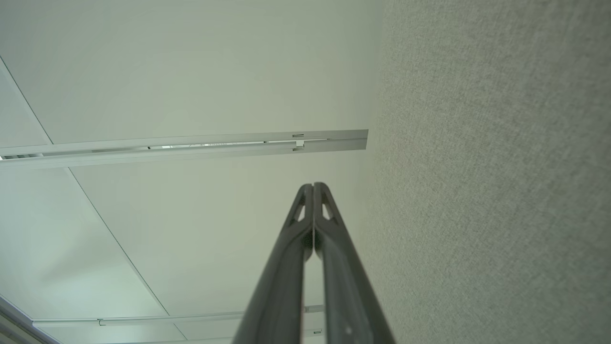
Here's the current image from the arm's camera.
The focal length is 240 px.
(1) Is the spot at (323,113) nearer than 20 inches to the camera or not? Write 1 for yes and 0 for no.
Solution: 0
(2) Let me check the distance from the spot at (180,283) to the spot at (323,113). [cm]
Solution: 107.3 centimetres
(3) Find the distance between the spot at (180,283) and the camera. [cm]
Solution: 113.8 centimetres
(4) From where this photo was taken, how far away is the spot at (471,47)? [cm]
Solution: 16.1 centimetres
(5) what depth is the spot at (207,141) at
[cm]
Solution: 74.0 centimetres
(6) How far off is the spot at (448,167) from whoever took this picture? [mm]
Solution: 191 millimetres
